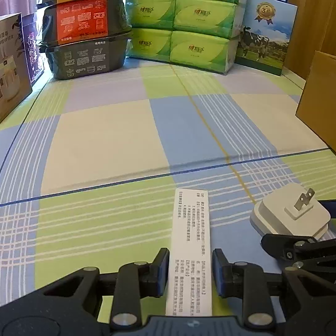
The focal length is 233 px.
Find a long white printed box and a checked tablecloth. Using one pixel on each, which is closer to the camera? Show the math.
Long white printed box: pixel (191, 229), depth: about 14.8 cm
Checked tablecloth: pixel (104, 149), depth: about 26.1 cm
Depths: 14.8 < 26.1
Answer: long white printed box
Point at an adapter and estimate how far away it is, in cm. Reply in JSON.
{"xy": [290, 214], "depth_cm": 18.8}
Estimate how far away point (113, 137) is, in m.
0.277
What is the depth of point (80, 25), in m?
0.310
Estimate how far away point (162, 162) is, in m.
0.255
